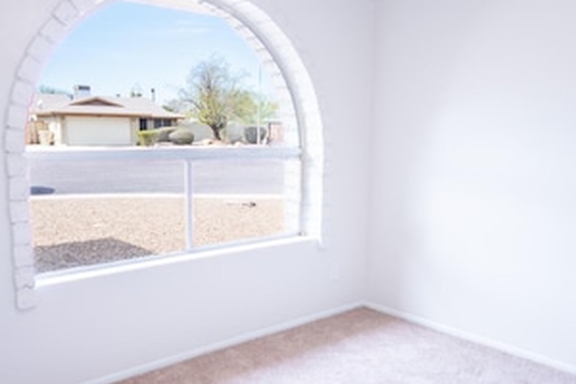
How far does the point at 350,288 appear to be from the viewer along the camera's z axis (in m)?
3.92

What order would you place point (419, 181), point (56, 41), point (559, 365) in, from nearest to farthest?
point (56, 41)
point (559, 365)
point (419, 181)

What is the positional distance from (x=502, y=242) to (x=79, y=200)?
2445 millimetres

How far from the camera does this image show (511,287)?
10.3 feet

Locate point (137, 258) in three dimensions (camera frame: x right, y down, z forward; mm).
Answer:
(-834, 374, 2958)

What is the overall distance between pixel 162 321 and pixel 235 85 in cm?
155

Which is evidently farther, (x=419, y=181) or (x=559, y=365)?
(x=419, y=181)

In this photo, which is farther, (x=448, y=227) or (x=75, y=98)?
(x=448, y=227)

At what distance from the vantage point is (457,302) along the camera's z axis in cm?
342

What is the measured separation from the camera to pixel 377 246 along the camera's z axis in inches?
154

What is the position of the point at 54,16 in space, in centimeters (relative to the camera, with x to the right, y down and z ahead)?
(-104, -78, 243)

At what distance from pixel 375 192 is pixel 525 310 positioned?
1.31 metres

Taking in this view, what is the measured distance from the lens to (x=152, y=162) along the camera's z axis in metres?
2.96

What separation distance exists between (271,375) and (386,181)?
1.65 m

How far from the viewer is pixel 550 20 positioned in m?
2.89

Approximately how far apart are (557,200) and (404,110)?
119 cm

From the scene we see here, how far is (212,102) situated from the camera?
132 inches

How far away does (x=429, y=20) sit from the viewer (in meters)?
3.45

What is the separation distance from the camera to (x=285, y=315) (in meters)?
3.51

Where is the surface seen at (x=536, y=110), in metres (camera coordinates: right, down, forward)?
(1.41, -0.45, 2.97)

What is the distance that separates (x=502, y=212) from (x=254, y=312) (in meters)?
1.65

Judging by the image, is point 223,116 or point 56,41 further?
point 223,116

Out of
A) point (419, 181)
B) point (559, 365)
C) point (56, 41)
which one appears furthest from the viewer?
point (419, 181)
